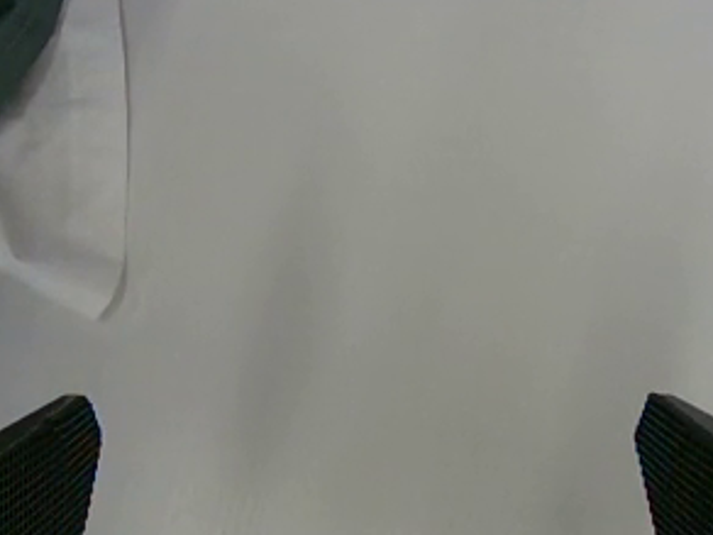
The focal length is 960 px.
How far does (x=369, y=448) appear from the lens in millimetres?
341

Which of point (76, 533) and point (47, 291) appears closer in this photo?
point (76, 533)

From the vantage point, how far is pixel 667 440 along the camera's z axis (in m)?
0.14

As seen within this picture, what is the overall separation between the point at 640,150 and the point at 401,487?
15.3 centimetres

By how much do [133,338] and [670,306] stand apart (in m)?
0.20

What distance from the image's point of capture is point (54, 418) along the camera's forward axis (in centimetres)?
13.5

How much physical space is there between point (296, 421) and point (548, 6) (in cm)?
18.9

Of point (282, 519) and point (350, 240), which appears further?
point (350, 240)

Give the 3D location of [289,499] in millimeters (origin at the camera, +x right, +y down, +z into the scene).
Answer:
(-24, 83, 340)

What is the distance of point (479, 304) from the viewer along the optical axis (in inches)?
13.77

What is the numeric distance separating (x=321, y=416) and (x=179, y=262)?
0.08 meters

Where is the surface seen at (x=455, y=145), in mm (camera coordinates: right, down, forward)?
(38, -46, 368)

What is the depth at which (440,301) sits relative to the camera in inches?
13.86

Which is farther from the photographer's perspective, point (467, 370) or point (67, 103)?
point (67, 103)

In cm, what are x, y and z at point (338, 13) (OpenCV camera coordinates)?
(-0.7, -10.3, 39.1)

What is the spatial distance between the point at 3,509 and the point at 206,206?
268mm

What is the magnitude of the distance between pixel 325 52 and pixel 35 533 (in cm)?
29.1

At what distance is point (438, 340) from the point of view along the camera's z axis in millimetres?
348

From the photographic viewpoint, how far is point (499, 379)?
1.119 feet

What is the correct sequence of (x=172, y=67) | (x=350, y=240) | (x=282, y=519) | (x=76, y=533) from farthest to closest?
(x=172, y=67)
(x=350, y=240)
(x=282, y=519)
(x=76, y=533)

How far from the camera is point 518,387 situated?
339 mm

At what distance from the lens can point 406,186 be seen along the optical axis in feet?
1.20

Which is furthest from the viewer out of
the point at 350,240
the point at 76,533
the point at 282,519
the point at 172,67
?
the point at 172,67
